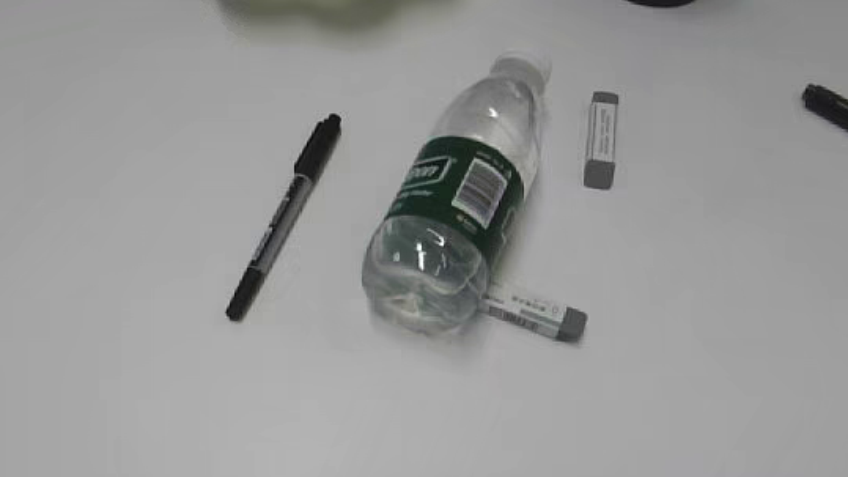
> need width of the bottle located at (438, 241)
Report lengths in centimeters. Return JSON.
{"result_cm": 5.5}
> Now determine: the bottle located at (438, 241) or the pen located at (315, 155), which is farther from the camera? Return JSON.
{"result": "pen"}
